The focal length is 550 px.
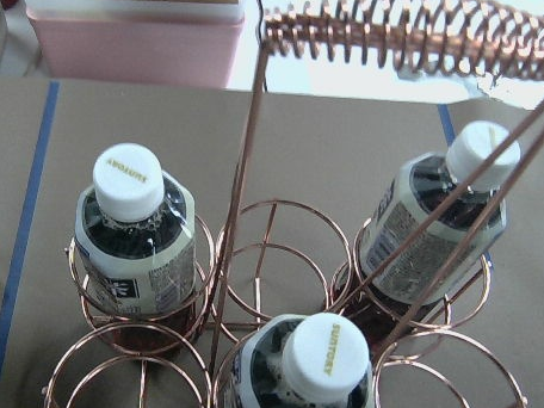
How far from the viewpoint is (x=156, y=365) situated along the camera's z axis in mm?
404

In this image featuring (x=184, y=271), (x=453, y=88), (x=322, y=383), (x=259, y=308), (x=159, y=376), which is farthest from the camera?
(x=453, y=88)

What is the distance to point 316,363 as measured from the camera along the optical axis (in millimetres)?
209

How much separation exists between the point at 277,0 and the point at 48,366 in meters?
0.637

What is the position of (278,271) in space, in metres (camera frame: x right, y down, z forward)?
(0.005, 0.057, 0.466)

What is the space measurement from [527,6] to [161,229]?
2.813ft

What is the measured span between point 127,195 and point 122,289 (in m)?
0.065

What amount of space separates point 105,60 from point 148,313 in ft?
1.401

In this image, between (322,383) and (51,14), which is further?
(51,14)

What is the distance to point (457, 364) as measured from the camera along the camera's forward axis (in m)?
0.446

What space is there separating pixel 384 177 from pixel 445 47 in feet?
1.307

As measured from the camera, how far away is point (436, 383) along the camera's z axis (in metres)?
0.435

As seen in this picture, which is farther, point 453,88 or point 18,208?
point 453,88

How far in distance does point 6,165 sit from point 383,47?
42.6 cm

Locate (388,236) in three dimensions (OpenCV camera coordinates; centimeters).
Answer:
(6.7, 1.9, 32.7)

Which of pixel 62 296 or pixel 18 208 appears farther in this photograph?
pixel 18 208

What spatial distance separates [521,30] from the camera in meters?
0.154

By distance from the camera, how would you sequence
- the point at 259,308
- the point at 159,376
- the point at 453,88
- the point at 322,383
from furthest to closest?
the point at 453,88 > the point at 259,308 > the point at 159,376 > the point at 322,383

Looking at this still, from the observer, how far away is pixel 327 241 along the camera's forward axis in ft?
1.616

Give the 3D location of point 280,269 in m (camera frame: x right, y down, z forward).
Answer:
(0.007, 0.055, 0.468)

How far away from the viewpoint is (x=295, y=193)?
0.515 metres

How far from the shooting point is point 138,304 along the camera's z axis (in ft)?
0.970

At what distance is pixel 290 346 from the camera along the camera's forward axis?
213mm
